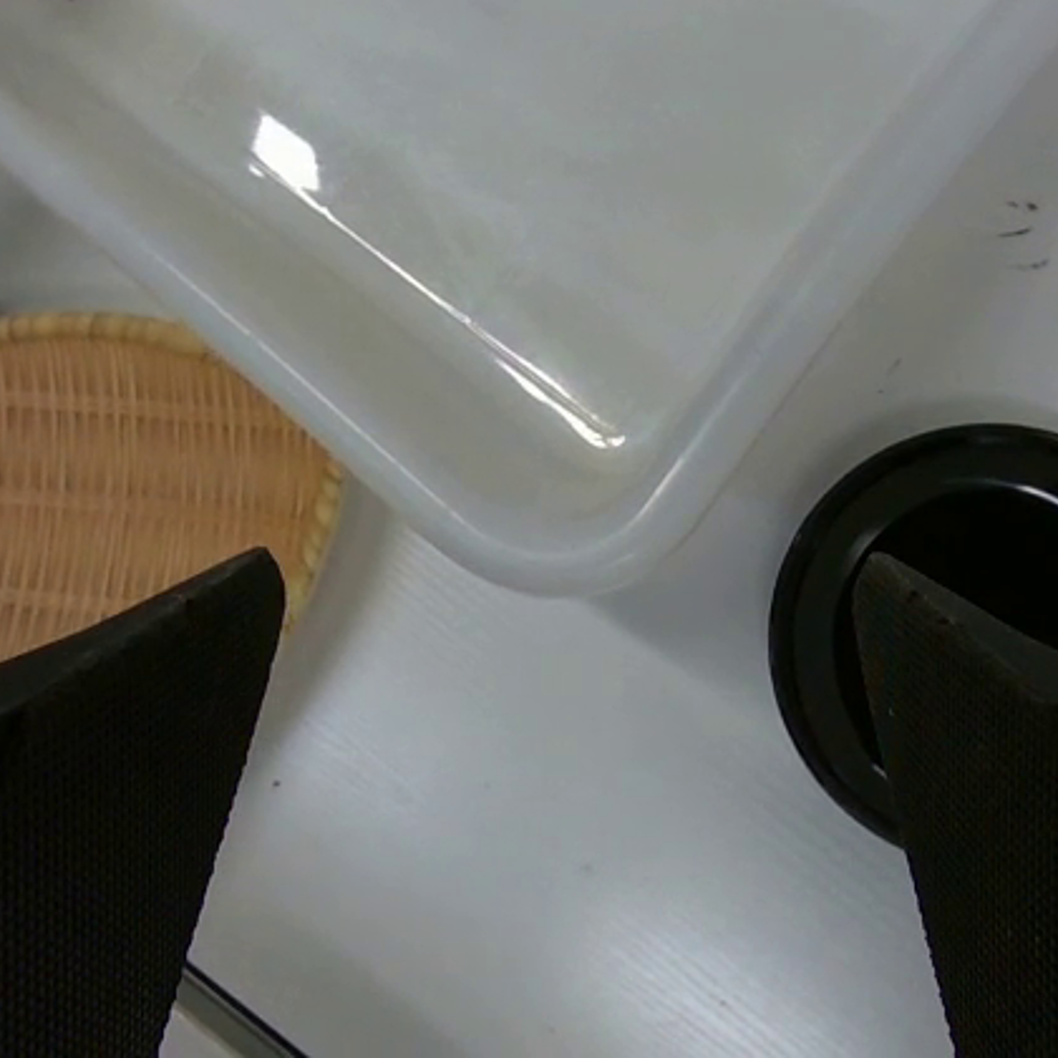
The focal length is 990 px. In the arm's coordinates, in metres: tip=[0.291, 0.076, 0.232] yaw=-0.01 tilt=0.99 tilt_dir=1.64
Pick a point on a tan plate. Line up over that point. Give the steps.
Tan plate: pixel (109, 464)
Going straight down, the gripper lands at: (630, 569)
Error right in the image ≈ -0.214 m
Error up in the image ≈ 0.038 m
Image right, in the arm's axes = (cos(yaw), sin(yaw)) = (cos(-0.01), sin(-0.01)) = (1.000, -0.010)
Image up, in the arm's axes = (-sin(yaw), cos(yaw)) = (0.010, 1.000)
Move = error right · image right + error up · image up = -0.214 · (1.000, -0.010) + 0.038 · (0.010, 1.000) = (-0.214, 0.040) m
Goal = tip + move = (0.291, 0.076) + (-0.214, 0.040) = (0.077, 0.116) m
Length of the move = √((-0.214)² + 0.040²) = 0.218 m
Lined up before moving (within 0.02 m)? 0.218 ≥ 0.02, so no
